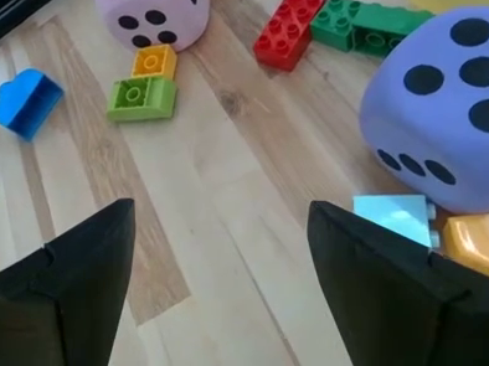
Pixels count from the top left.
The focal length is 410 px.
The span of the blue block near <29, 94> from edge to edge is 5.5 cm.
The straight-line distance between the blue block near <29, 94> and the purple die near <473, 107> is 35.2 cm.
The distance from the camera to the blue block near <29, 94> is 38.9 cm.
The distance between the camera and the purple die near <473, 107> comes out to 17.9 cm.
